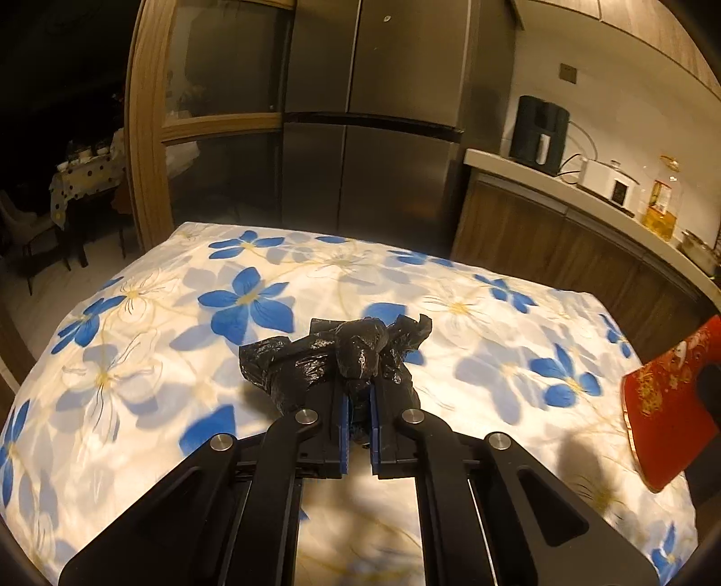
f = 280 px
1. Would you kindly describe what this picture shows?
A black two-jaw gripper holds a crumpled black plastic bag over a table with a floral cloth, with a kitchen counter and a refrigerator behind it.
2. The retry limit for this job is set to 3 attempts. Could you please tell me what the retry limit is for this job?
3 attempts
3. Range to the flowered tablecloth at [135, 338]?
Depth: 179mm.
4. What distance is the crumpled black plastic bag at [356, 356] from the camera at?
Looks like 95mm.
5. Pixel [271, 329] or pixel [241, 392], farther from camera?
Pixel [271, 329], by depth.
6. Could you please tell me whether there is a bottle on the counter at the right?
Yes, there is.
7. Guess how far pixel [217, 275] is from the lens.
Depth: 278mm.
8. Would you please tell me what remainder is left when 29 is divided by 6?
The remainder is 5.
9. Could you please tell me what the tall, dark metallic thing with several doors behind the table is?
A refrigerator
